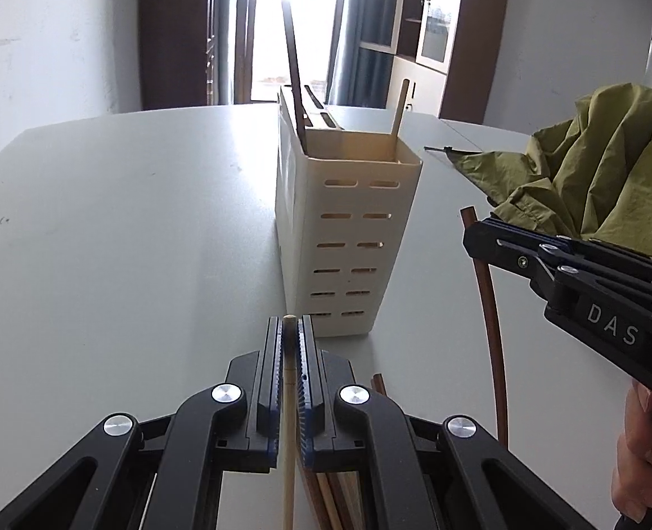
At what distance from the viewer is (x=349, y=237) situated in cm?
22.3

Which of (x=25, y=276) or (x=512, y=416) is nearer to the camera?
(x=512, y=416)

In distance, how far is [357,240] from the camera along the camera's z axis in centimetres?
22.6

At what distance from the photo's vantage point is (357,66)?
2741 millimetres

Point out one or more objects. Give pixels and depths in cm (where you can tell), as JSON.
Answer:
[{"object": "cream slotted utensil holder", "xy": [348, 233], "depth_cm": 22.1}, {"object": "white table", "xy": [115, 239], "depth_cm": 34.8}, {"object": "light wooden chopstick", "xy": [287, 464]}]

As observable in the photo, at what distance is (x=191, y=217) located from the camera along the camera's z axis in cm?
39.9

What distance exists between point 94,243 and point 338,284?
0.295 metres

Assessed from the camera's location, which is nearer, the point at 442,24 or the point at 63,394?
the point at 63,394

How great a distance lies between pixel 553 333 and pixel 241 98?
322.8 centimetres

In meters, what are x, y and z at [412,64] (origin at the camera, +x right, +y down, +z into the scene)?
(0.705, -1.517, 2.281)

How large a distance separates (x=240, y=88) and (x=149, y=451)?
3.332 meters

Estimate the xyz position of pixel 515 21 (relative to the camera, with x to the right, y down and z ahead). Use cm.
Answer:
(131.1, -155.0, 159.9)

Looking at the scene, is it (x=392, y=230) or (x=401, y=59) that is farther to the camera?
(x=401, y=59)

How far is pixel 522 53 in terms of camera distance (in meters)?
1.655

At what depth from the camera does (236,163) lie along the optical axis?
1.715ft

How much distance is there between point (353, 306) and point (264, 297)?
9.4 centimetres

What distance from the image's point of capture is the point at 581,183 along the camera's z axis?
0.437 meters

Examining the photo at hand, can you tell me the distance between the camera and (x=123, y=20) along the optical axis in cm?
123.7
